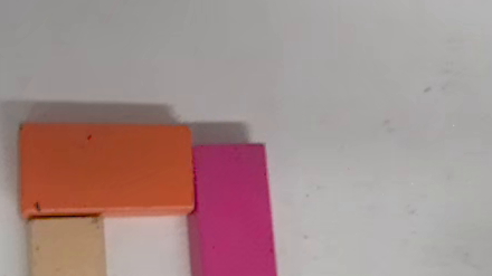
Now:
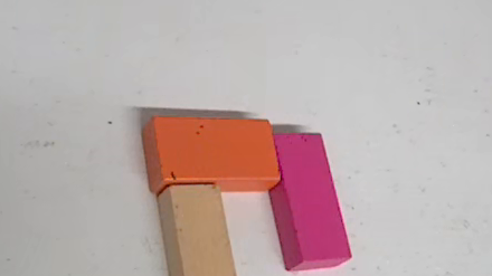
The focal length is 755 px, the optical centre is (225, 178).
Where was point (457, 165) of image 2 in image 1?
[469, 177]
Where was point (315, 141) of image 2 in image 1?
[254, 154]
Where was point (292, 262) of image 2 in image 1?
out of view
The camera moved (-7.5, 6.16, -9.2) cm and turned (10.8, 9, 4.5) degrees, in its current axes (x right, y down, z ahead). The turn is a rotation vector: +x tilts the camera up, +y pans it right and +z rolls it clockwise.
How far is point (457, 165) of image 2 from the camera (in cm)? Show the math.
Match in image 1: (469, 177)
Lens distortion: small
Corrected for the turn = (469, 177) rotated by (-10.8, -9, -4.5) degrees = (351, 304)
Shift in y = 304 - 165 = 139 px
Pixels from centre = 304 - 178 = 126 px
Depth = (focal length * move down - pixels from centre * move ahead) / shift = (755 * 6.16 - 126 * (-9.2)) / 139 = (4650.8 - (-1159.2)) / 139 = 5810 / 139 = 41.8 cm
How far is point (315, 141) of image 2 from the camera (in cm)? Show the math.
Match in image 1: (254, 154)
Lens distortion: small
Corrected for the turn = (254, 154) rotated by (-10.8, -9, -4.5) degrees = (138, 300)
Shift in x = 138 - 315 = -177 px
Pixels from centre = 138 - 225 = -87 px
Depth = (focal length * move right - pixels from centre * move ahead) / shift = (755 * (-7.5) - (-87) * (-9.2)) / (-177) = (-5662.5 - 800.4) / (-177) = -6462.9 / (-177) = 36.5 cm
